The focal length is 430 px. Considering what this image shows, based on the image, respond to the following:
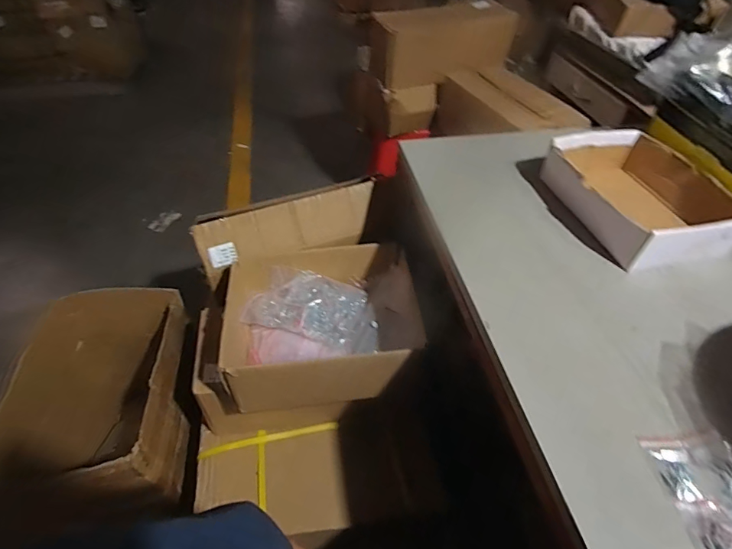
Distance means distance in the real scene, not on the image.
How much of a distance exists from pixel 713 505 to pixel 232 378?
1.846ft

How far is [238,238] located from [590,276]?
0.61 metres

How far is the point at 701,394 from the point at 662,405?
1.84 inches

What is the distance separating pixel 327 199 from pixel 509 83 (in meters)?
0.71

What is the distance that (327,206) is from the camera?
86.4cm

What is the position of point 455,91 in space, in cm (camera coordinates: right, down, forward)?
(28.0, -58.5, 139.9)

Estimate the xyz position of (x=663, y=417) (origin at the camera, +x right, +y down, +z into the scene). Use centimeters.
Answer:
(29.0, 14.0, 44.1)

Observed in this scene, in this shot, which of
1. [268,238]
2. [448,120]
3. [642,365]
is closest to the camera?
[642,365]

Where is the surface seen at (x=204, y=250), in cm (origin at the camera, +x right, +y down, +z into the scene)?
(-31.0, -4.6, 81.0)

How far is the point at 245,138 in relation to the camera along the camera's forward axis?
7.744 feet

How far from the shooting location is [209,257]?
815 mm

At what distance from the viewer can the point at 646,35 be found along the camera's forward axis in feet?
3.74

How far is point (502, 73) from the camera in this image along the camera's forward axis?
4.066 feet

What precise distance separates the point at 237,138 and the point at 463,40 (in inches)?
57.83

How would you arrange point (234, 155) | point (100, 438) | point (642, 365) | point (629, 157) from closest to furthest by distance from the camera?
point (642, 365)
point (629, 157)
point (100, 438)
point (234, 155)

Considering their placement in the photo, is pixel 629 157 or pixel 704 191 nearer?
pixel 704 191

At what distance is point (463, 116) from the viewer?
142.6 cm

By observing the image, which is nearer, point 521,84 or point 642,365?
point 642,365

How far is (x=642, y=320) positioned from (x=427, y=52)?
3.379 feet

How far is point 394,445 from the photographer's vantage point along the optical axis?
80.0 cm

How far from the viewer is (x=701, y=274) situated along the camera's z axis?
58.0 cm

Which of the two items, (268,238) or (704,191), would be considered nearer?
(704,191)

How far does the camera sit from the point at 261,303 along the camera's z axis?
0.81 meters
